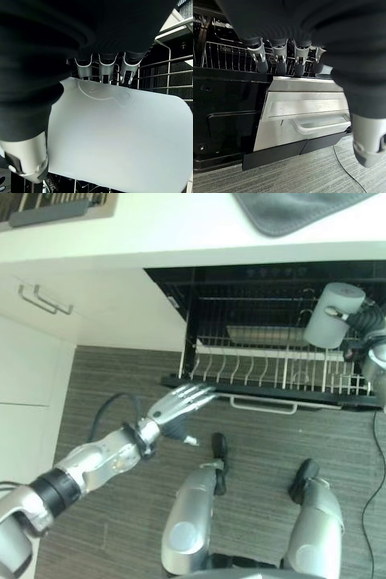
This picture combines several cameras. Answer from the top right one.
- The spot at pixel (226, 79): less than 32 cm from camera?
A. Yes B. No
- A
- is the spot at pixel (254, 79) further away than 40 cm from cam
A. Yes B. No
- B
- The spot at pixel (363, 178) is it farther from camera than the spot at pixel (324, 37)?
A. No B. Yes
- B
